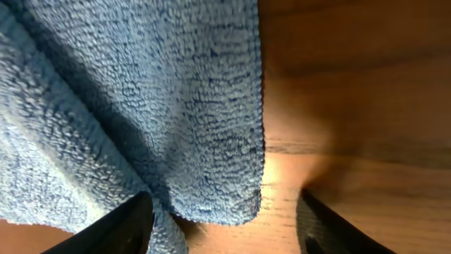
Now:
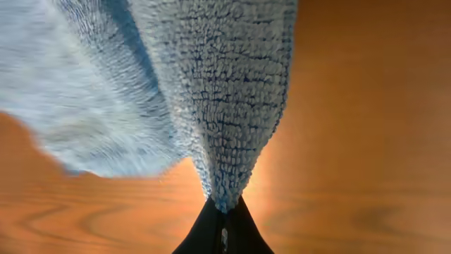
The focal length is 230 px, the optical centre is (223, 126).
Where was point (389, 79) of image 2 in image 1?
out of view
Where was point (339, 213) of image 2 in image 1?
out of view
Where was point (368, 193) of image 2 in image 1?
out of view
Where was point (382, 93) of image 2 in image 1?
out of view
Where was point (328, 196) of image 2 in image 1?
out of view
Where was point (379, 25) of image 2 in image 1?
out of view
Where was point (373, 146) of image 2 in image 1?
out of view
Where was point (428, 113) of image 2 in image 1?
out of view
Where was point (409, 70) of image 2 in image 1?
out of view
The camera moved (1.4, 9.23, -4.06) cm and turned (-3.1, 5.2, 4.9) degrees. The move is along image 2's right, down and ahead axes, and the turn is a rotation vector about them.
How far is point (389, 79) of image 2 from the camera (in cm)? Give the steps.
In image 1: out of view, so can't triangulate
Estimated depth ≈ 14.6 cm
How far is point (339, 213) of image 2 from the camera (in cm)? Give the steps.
In image 1: out of view, so can't triangulate
Estimated depth ≈ 21.4 cm
